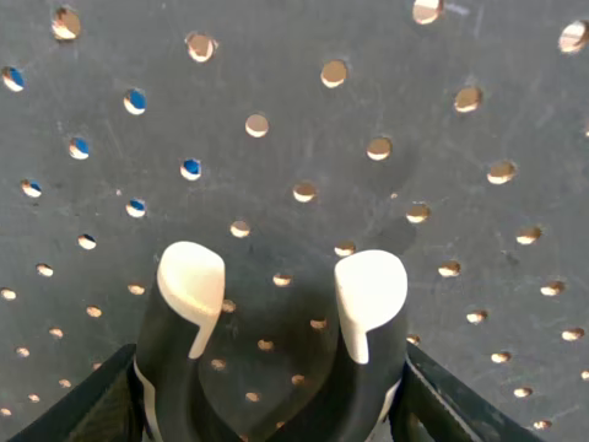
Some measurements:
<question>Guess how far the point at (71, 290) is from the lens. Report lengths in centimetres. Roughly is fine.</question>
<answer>I'd say 11 centimetres.</answer>
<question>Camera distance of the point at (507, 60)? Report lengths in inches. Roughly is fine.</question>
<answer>3 inches from the camera.</answer>
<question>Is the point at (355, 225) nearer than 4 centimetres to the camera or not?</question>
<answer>Nope.</answer>
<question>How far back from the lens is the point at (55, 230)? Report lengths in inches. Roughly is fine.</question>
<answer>Roughly 4 inches.</answer>
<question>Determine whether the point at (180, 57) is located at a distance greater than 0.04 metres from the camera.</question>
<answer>Yep.</answer>
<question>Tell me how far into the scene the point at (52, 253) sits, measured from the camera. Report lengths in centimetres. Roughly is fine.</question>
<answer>The depth is 10 centimetres.</answer>
